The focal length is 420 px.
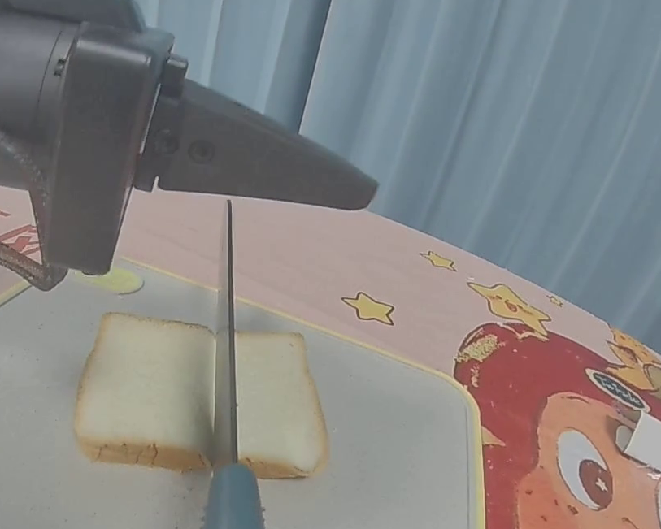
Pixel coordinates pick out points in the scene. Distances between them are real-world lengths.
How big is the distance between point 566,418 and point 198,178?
25.5 cm

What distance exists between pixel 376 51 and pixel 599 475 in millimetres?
887

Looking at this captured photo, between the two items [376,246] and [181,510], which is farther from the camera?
[376,246]

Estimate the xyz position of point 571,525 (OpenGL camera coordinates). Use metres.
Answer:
(0.122, -0.114, -0.168)

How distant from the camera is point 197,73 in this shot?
3.324 feet

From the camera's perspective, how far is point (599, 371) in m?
0.330

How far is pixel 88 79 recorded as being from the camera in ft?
0.227

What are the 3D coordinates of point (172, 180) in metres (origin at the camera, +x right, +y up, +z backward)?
(-0.046, 0.027, -0.123)

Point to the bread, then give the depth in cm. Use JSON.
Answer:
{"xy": [149, 407], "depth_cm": 13.7}

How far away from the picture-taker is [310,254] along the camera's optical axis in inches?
13.46

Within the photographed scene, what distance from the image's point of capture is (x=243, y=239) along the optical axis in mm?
331

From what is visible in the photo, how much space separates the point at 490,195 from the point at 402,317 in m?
0.705

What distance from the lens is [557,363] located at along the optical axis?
313 millimetres

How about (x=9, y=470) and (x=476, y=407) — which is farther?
(x=476, y=407)

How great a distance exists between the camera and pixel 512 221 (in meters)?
0.913

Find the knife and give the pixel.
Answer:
(225, 359)

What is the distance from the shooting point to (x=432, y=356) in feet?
0.853

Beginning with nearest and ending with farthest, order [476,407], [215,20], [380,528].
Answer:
[380,528] < [476,407] < [215,20]

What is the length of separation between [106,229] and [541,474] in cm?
22.3
